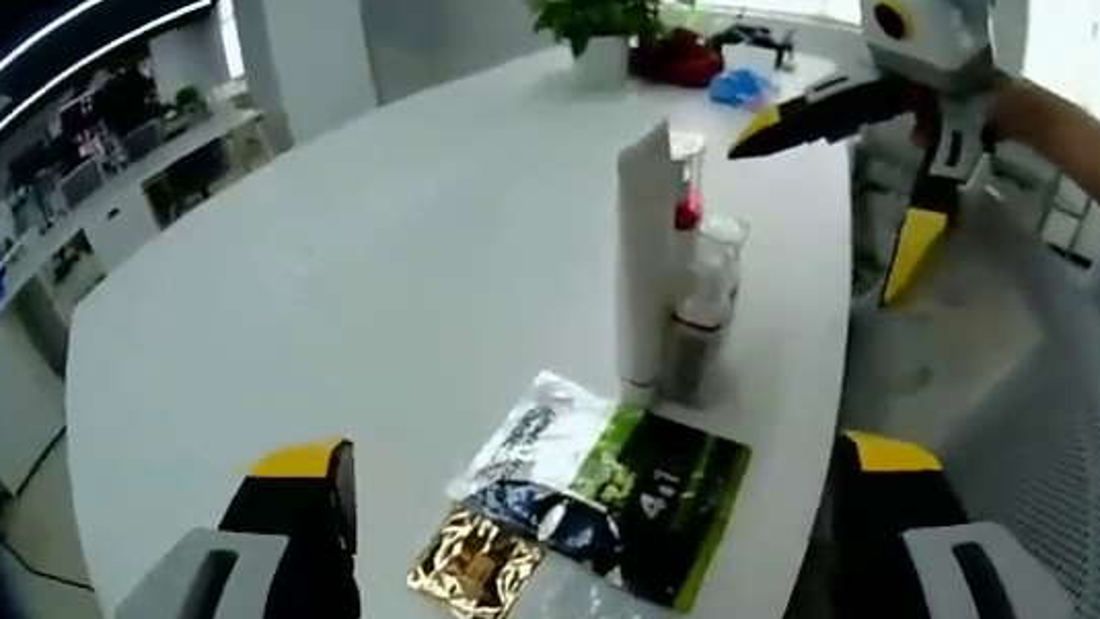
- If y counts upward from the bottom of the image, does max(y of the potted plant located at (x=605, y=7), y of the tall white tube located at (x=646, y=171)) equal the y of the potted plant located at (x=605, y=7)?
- Yes.
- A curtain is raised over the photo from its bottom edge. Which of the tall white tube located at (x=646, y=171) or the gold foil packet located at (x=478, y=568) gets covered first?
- The gold foil packet.
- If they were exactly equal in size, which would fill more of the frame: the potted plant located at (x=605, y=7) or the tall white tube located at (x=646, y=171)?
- The tall white tube.
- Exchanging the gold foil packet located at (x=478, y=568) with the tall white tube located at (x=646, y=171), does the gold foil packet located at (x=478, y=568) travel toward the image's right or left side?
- Right.
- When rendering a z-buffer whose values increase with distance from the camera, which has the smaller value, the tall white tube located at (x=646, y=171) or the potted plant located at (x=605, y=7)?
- The tall white tube.
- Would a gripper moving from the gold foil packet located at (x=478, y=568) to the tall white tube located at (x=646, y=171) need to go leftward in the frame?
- No.
